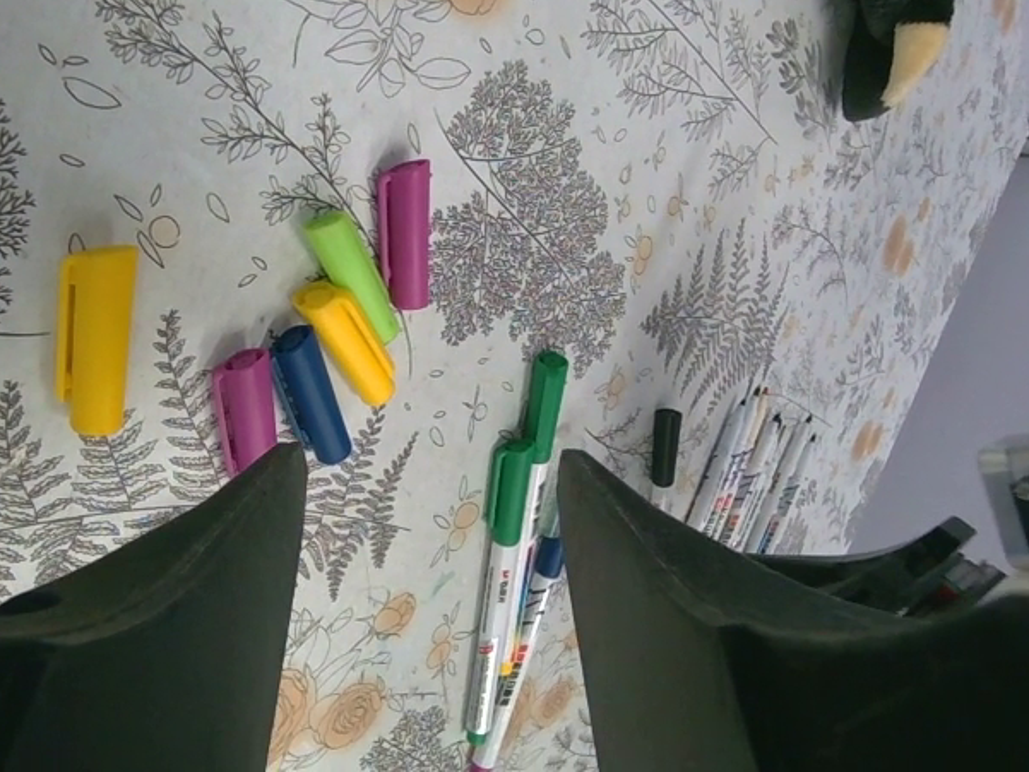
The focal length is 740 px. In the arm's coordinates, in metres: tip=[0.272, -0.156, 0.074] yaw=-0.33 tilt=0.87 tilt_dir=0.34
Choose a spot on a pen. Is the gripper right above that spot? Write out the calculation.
Pen: at (516, 451)
Where the gripper would land: (282, 380)
Error right in the picture ≈ 0.094 m
Error up in the picture ≈ -0.056 m
Picture right, in the arm's axes = (cos(yaw), sin(yaw)) = (cos(-0.33), sin(-0.33)) = (0.946, -0.324)
Picture up, in the arm's axes = (-sin(yaw), cos(yaw)) = (0.324, 0.946)
Move = error right × picture right + error up × picture up = 0.094 × (0.946, -0.324) + (-0.056) × (0.324, 0.946) = (0.071, -0.083) m
New position = tip + move = (0.272, -0.156) + (0.071, -0.083) = (0.343, -0.239) m
Distance to move = √(0.071² + (-0.083)²) = 0.109 m
Lined up (within 0.02 m)? 0.109 ≥ 0.02, so no
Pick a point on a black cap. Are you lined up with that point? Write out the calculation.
Black cap: at (668, 416)
Where the gripper would land: (282, 380)
Error right in the picture ≈ 0.204 m
Error up in the picture ≈ -0.077 m
Picture right, in the arm's axes = (cos(yaw), sin(yaw)) = (cos(-0.33), sin(-0.33)) = (0.946, -0.324)
Picture up, in the arm's axes = (-sin(yaw), cos(yaw)) = (0.324, 0.946)
Move = error right × picture right + error up × picture up = 0.204 × (0.946, -0.324) + (-0.077) × (0.324, 0.946) = (0.168, -0.139) m
New position = tip + move = (0.272, -0.156) + (0.168, -0.139) = (0.440, -0.295) m
Distance to move = √(0.168² + (-0.139)²) = 0.218 m
Lined up (within 0.02 m)? 0.218 ≥ 0.02, so no
